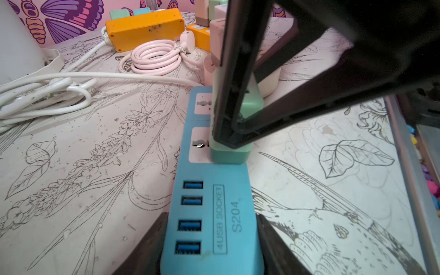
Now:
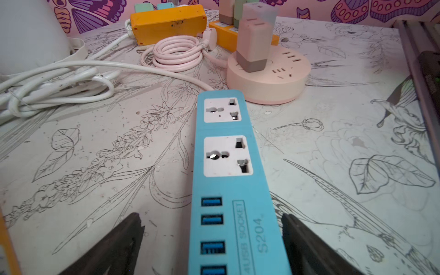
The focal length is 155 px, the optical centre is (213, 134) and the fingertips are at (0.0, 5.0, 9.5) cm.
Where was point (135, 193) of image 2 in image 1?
[114, 200]
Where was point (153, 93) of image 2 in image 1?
[132, 99]
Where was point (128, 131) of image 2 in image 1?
[107, 139]
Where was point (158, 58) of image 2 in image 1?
[137, 63]
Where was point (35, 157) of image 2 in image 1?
[9, 174]
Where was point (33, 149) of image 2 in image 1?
[6, 166]
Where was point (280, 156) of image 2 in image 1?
[255, 150]
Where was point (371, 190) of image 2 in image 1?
[338, 173]
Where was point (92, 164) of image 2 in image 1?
[69, 175]
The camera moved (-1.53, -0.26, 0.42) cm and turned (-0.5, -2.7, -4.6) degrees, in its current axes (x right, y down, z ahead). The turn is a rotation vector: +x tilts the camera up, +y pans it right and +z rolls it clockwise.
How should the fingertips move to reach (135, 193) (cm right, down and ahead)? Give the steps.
Match in image 1: (114, 200)
Lens distortion: small
Corrected for the turn = (114, 200) rotated by (0.5, 2.7, 4.6) degrees = (120, 189)
Shift in x = 120 - 135 = -15 px
Pixels from centre = 120 - 213 = -93 px
Depth = (focal length × move right - pixels from centre × move ahead) / shift = (155 × (-1.53) - (-93) × 0.42) / (-15) = (-237.15 - (-39.06)) / (-15) = -198.09 / (-15) = 13.2 cm
Right of the camera ≈ -6.6 cm
Down from the camera ≈ 4.8 cm
Offset = (right, down, depth) - fingertips = (-6.6, 4.8, 13.2) - (0.0, 5.0, 9.5) = (-6.6, -0.2, 3.7) cm
Between the fingers? no
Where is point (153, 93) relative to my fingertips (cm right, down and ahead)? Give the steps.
Match in image 1: (132, 99)
Lens distortion: small
Corrected for the turn = (132, 99) rotated by (0.5, 2.7, 4.6) degrees = (144, 92)
Shift in x = 144 - 153 = -9 px, too small to triangulate
Estimated depth ≈ 21.6 cm
Right of the camera ≈ -8.3 cm
Down from the camera ≈ -5.4 cm
Offset = (right, down, depth) - fingertips = (-8.3, -5.4, 21.6) - (0.0, 5.0, 9.5) = (-8.3, -10.4, 12.1) cm
Between the fingers? no
